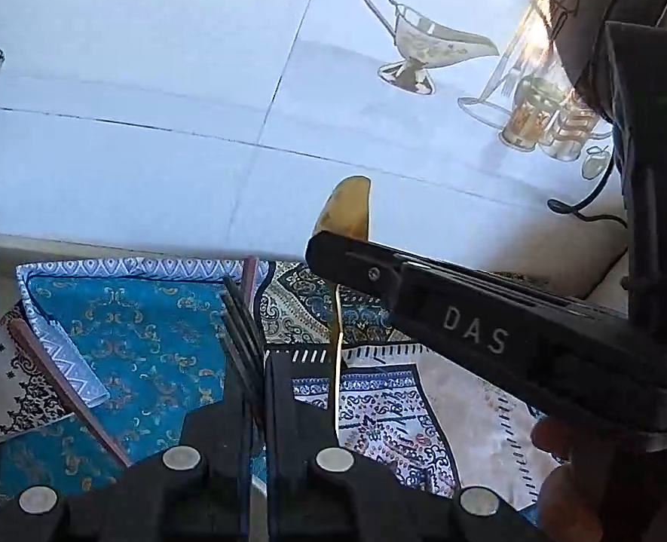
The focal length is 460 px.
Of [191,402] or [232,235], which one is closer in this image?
[191,402]

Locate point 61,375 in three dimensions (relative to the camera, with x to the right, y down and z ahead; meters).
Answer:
(-0.196, 0.079, 0.290)

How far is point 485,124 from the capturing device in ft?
1.298

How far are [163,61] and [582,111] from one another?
0.401 m

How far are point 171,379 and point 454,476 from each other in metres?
0.283

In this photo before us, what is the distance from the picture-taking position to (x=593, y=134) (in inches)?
17.30

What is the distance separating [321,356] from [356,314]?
79 mm

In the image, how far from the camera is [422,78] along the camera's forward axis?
0.345m

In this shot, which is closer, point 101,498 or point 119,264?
point 101,498

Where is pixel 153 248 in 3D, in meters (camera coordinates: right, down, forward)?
(-0.162, -0.020, 0.395)

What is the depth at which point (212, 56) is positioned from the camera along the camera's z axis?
288 mm

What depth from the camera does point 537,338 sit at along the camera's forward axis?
0.089 m

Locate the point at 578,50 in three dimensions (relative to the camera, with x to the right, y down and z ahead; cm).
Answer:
(23.9, -19.9, 35.7)

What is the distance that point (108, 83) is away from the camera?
0.277 metres

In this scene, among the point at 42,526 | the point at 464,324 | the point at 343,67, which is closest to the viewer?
the point at 42,526

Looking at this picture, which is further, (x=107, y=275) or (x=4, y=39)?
(x=107, y=275)

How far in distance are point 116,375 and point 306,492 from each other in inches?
12.80

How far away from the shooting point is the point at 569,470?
119mm

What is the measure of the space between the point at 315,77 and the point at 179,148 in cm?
11.7

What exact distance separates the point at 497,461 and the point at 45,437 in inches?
17.04

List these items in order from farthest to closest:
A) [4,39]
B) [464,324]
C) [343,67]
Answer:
[343,67] → [4,39] → [464,324]

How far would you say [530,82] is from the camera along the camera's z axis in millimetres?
372

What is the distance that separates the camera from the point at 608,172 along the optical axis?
376 mm
